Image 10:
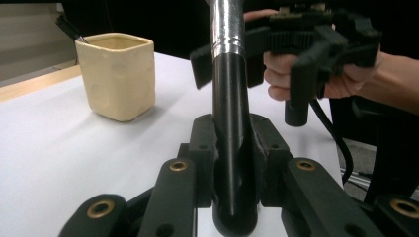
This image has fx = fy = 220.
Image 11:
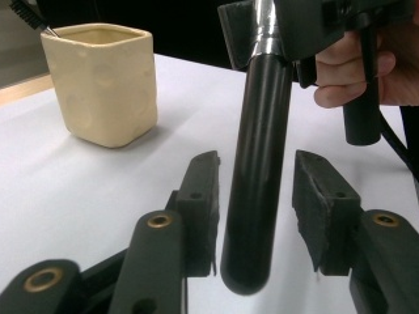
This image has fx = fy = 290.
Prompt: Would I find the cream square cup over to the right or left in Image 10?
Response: left

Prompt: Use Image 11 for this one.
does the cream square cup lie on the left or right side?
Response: left

